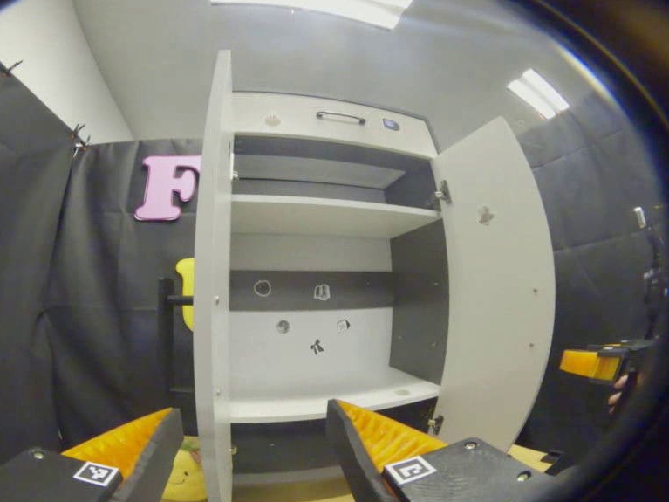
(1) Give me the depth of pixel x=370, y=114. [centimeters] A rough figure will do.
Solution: 50 cm.
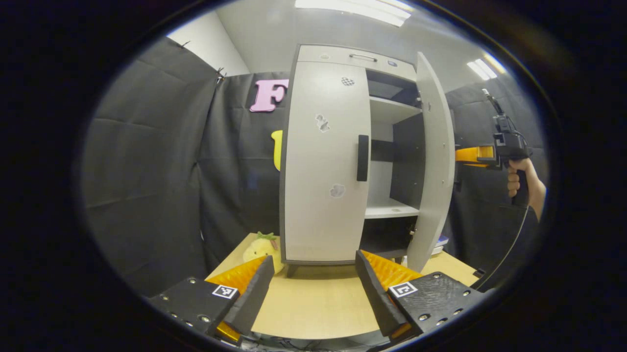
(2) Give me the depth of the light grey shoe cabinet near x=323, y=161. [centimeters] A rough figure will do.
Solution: 49 cm.
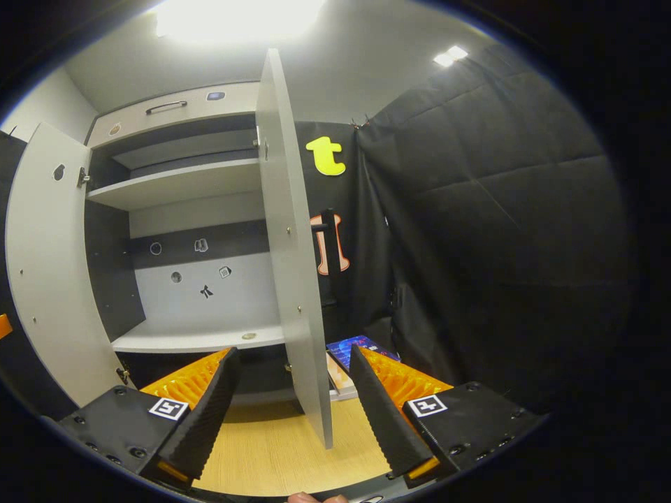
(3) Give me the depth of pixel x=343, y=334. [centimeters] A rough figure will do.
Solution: 113 cm.
